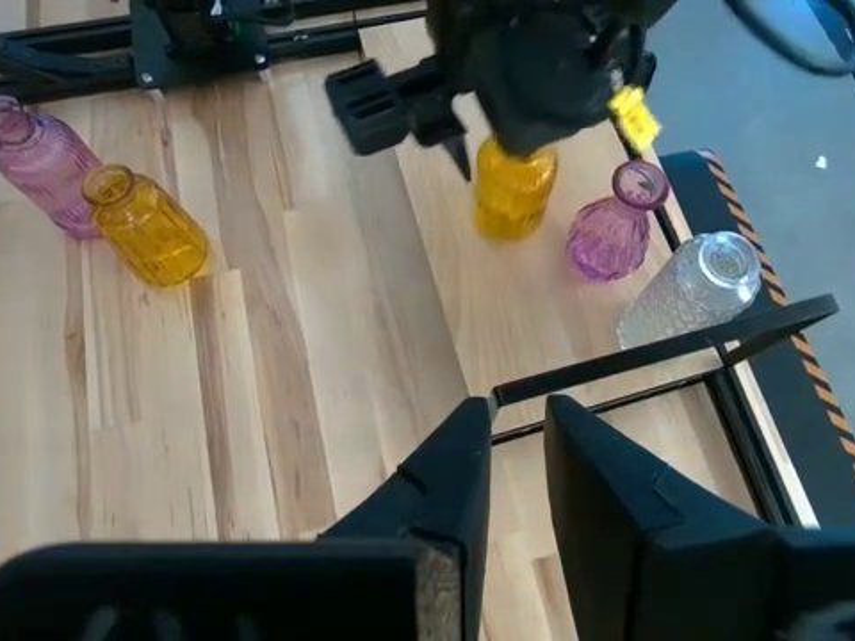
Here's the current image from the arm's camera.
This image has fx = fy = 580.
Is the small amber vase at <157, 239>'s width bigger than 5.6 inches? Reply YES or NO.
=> NO
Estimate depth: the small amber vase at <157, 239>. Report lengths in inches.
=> The distance from the camera to the small amber vase at <157, 239> comes out to 17.5 inches.
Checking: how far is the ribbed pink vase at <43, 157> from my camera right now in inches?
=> Measured from the camera, the ribbed pink vase at <43, 157> is 16.8 inches away.
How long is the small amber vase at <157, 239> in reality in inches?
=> Tip to tip, the small amber vase at <157, 239> measures about 4.4 inches.
